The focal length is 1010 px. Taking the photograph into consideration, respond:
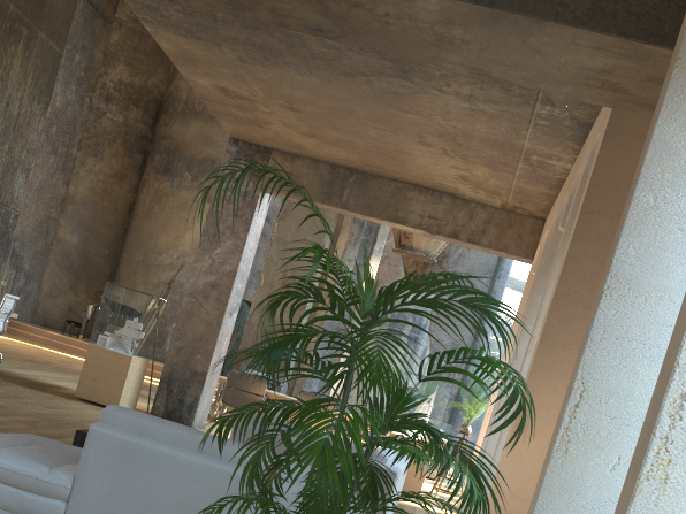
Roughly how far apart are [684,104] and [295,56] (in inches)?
224

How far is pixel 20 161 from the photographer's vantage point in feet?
22.5

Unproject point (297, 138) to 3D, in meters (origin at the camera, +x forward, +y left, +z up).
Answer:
(12.78, 0.57, 1.41)

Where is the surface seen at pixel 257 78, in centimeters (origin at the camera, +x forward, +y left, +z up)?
(1069, 88, 177)

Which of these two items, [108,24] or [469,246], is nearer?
[469,246]

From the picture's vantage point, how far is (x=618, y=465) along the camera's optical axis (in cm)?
417

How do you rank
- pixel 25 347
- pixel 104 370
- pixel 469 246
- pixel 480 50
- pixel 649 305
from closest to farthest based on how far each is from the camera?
1. pixel 649 305
2. pixel 480 50
3. pixel 104 370
4. pixel 469 246
5. pixel 25 347

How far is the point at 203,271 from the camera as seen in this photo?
13605mm

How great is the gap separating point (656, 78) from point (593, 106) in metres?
2.63

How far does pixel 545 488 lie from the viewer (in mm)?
4183

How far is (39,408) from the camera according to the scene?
1025cm

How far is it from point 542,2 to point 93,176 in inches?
960

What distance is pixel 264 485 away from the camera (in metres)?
3.55

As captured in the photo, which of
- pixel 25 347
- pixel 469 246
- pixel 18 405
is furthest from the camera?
pixel 25 347

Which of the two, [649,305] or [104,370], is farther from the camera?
[104,370]

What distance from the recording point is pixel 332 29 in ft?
22.2

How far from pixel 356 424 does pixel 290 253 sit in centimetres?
1743

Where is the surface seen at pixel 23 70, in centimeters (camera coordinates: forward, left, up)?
(666, 204, 117)

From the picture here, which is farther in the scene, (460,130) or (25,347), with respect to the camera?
(25,347)

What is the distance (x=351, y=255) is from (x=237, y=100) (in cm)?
820

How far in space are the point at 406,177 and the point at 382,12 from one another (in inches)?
274

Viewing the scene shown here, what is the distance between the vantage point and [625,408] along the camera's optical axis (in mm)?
4203

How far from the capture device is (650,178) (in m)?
4.34
